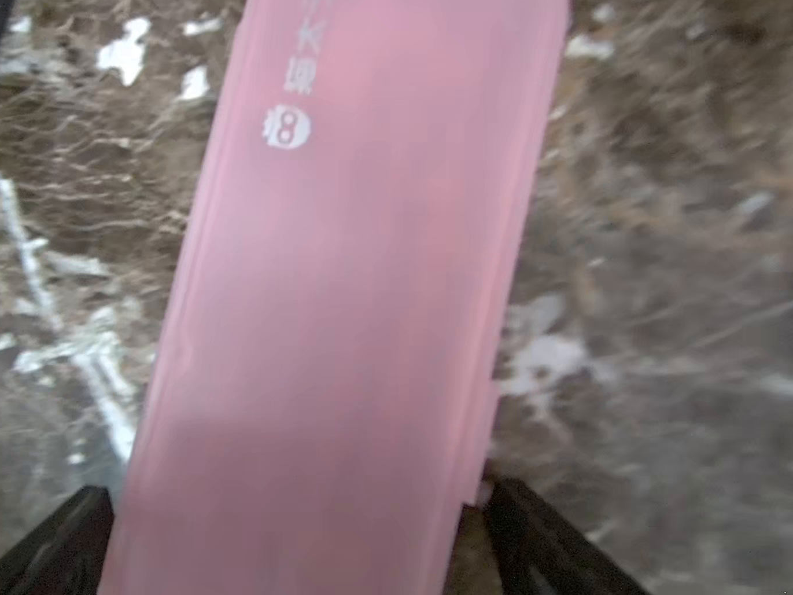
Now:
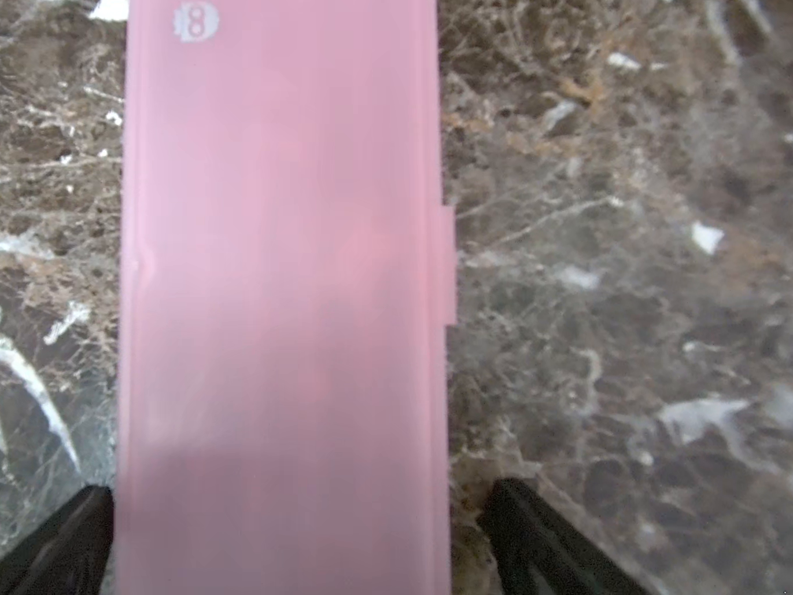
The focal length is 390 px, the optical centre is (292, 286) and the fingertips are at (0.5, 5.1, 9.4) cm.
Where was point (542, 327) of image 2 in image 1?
[748, 439]
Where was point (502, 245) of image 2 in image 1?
[697, 350]
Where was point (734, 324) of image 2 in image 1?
out of view
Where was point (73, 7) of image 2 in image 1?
[212, 107]
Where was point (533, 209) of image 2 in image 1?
[728, 311]
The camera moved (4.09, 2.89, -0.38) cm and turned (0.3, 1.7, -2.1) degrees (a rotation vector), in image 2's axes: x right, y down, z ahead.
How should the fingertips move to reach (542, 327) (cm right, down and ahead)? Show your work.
Match in image 1: (748, 439)
Lens distortion: small
With the camera's turn undone = (748, 439) rotated by (-0.3, -1.7, 2.1) degrees = (717, 452)
Shift in x = 717 − 542 = 175 px
Pixels from centre = 717 − 292 = 425 px
Depth = (focal length × move right − pixels from centre × move ahead) / shift = (390 × 4.09 − 425 × (-0.38)) / 175 = (1595.1 − (-161.5)) / 175 = 1756.6 / 175 = 10.0 cm
Right of the camera = (x − centre x) × depth / focal length = (542 − 292) × 10.0 / 390 = 6.4 cm
Down from the camera = (y − centre y) × depth / focal length = (327 − 286) × 10.0 / 390 = 1.1 cm
Offset = (right, down, depth) − fingertips = (6.4, 1.1, 10.0) − (0.5, 5.1, 9.4) = (5.9, -4.0, 0.6) cm
Between the fingers? no
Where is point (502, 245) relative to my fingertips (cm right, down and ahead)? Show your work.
Match in image 1: (697, 350)
Lens distortion: small
With the camera's turn undone = (697, 350) rotated by (-0.3, -1.7, 2.1) degrees = (671, 364)
Shift in x = 671 − 502 = 169 px
Pixels from centre = 671 − 292 = 379 px
Depth = (focal length × move right − pixels from centre × move ahead) / shift = (390 × 4.09 − 379 × (-0.38)) / 169 = (1595.1 − (-144.02)) / 169 = 1739.12 / 169 = 10.3 cm
Right of the camera = (x − centre x) × depth / focal length = (502 − 292) × 10.3 / 390 = 5.5 cm
Down from the camera = (y − centre y) × depth / focal length = (245 − 286) × 10.3 / 390 = -1.1 cm
Offset = (right, down, depth) − fingertips = (5.5, -1.1, 10.3) − (0.5, 5.1, 9.4) = (5.0, -6.2, 0.9) cm
Between the fingers? no
